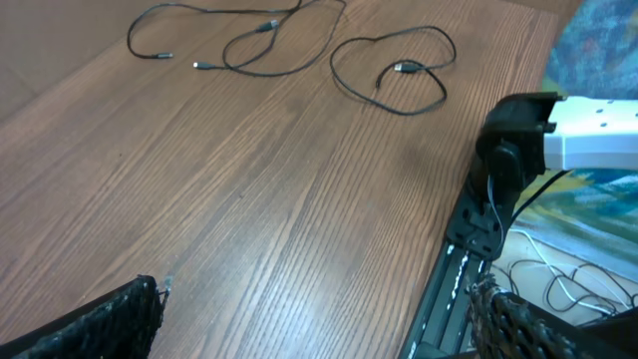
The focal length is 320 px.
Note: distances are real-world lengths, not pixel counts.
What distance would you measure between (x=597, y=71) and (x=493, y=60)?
1.165ft

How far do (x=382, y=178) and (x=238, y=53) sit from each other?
1.295 feet

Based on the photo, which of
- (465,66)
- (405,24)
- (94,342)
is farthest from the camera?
(405,24)

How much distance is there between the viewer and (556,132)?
30.6cm

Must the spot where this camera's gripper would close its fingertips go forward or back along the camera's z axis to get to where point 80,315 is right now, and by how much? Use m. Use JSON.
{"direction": "back", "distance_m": 0.027}

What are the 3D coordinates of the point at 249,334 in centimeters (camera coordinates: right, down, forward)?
(-8.2, 18.0, 37.7)

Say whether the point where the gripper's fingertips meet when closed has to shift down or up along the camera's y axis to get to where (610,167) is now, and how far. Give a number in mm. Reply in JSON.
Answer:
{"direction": "up", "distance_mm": 46}

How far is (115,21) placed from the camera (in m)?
0.66

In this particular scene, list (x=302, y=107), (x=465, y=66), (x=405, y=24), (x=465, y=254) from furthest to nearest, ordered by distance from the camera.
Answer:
1. (x=405, y=24)
2. (x=465, y=66)
3. (x=302, y=107)
4. (x=465, y=254)

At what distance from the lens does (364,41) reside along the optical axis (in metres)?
0.67

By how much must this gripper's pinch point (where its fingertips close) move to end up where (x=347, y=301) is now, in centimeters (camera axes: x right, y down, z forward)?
(3.4, 11.5, 30.1)

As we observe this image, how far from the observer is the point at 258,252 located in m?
0.43

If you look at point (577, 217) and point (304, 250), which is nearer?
point (304, 250)

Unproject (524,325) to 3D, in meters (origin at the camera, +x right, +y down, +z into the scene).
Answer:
(0.047, 0.033, 0.073)

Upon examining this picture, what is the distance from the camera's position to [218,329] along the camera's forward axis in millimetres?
380

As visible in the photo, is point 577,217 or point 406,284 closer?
point 406,284

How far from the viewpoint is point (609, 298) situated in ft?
3.51

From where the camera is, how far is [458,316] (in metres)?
0.37

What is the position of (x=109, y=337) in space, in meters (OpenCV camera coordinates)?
(-0.049, 0.036, 0.074)

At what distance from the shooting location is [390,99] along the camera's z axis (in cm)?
57.8

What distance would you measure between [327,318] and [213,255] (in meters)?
0.17

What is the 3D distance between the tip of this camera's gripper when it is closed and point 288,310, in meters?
0.32

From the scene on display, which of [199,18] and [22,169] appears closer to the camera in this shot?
[22,169]

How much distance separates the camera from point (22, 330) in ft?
1.25

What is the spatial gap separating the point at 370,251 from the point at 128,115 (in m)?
0.47

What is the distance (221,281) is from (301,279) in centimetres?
10.1

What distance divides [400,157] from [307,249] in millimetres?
208
